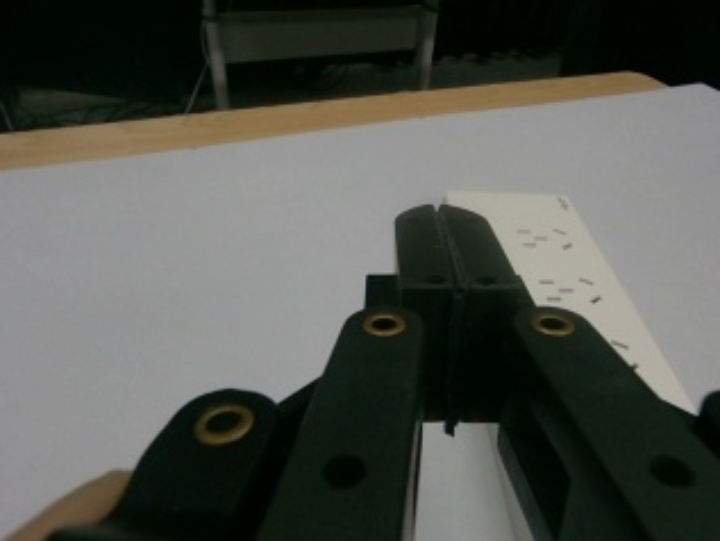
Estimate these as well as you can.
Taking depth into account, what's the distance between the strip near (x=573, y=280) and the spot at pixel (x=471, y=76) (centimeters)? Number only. 226.8
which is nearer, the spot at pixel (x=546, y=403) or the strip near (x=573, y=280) spot at pixel (x=546, y=403)
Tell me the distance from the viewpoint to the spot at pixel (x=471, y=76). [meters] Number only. 2.296
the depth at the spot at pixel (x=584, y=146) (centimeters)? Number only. 44.4
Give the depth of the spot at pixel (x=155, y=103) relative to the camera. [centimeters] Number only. 191.4
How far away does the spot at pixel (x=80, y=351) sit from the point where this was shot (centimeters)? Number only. 25.2
